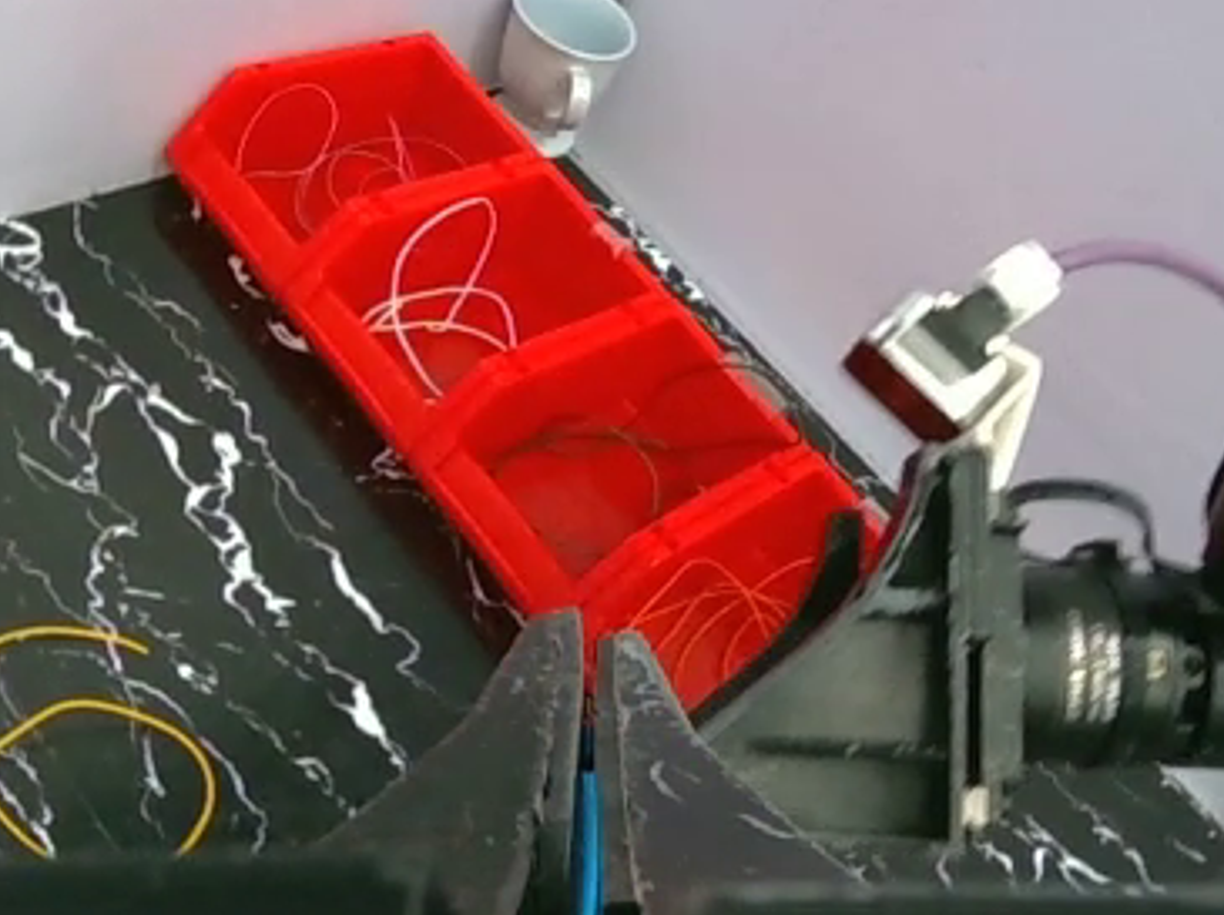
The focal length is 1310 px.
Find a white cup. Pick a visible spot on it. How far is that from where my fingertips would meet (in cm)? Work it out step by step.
Where the fingertips would meet: pixel (598, 661), depth ≈ 14.9 cm
White cup: pixel (568, 35), depth ≈ 87.0 cm
Forward = object depth − fingertip depth = 87.0 − 14.9 = 72.1 cm
Right of the fingertips ≈ -2.9 cm
Down from the fingertips ≈ -32.4 cm
Total distance = √(forward² + right² + down²) = √(72.1² + (-2.9)² + (-32.4)²) = 79.1 cm
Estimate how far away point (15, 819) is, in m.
0.534
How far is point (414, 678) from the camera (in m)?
0.639
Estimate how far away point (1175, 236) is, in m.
0.724
